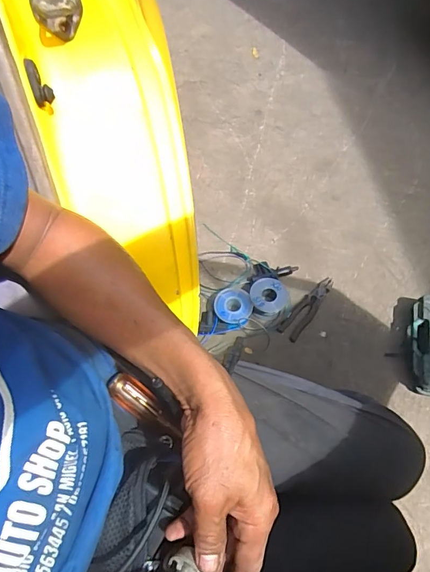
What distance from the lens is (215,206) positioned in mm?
1243

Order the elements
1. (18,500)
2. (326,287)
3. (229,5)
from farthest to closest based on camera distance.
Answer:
(229,5) → (326,287) → (18,500)

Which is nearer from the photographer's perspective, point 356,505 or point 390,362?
point 356,505

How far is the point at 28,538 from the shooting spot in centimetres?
27.4

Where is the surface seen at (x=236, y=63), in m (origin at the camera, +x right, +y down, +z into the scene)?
(0.081, -0.840, 1.539)

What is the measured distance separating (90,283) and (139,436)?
159 millimetres

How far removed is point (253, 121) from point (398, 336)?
0.86 m

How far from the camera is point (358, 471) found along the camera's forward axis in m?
0.47

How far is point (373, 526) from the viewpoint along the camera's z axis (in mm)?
478

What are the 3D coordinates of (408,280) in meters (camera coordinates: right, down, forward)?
(0.534, -0.014, 1.116)

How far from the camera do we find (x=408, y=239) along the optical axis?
3.786ft

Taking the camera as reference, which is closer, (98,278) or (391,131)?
(98,278)

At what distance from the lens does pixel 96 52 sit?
464 millimetres

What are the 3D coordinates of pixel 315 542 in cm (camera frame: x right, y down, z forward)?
(11.2, 28.6, 45.4)

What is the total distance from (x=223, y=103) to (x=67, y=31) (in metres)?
1.09

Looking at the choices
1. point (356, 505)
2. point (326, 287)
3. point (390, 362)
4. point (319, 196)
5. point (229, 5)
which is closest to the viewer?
point (356, 505)

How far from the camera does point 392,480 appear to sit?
48.6 cm

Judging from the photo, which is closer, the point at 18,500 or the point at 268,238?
the point at 18,500

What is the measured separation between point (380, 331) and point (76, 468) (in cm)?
91.1

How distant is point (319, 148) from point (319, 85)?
0.955 feet

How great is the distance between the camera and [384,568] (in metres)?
0.48

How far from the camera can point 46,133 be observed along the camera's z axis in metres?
0.45

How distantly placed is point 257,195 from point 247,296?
38.0 cm
